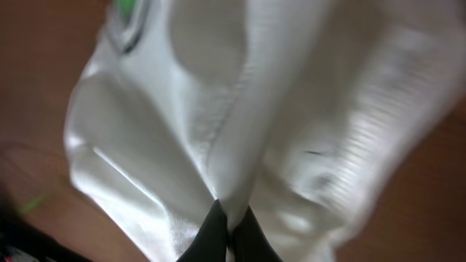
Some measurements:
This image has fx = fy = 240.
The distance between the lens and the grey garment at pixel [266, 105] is 6.3 inches.
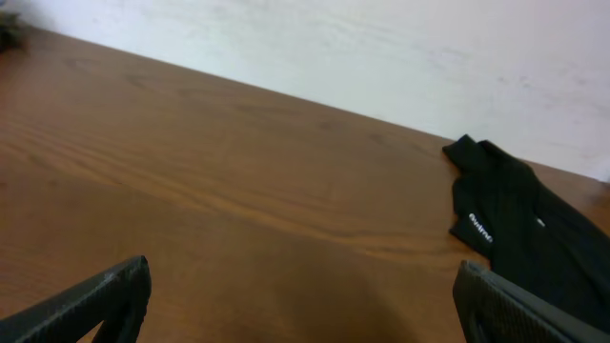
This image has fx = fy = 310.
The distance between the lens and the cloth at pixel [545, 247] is 14.6 inches.
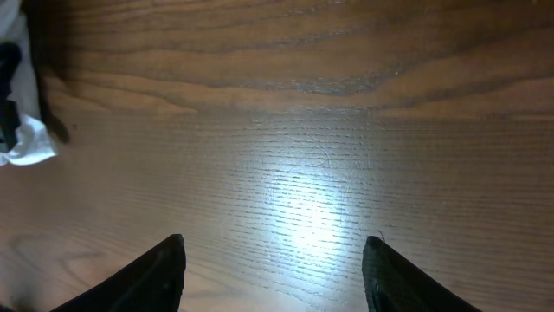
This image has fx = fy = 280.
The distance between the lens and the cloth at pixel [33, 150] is 10.6 inches.
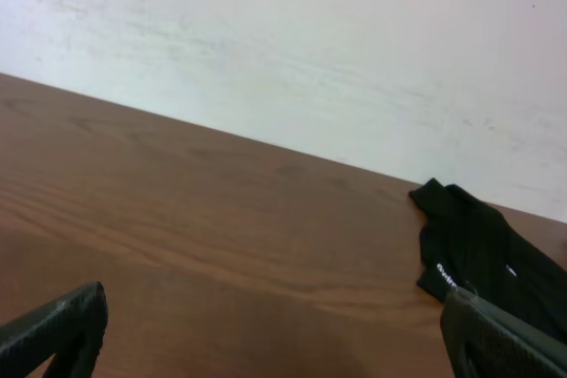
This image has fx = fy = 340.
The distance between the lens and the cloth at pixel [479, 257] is 16.9 inches.
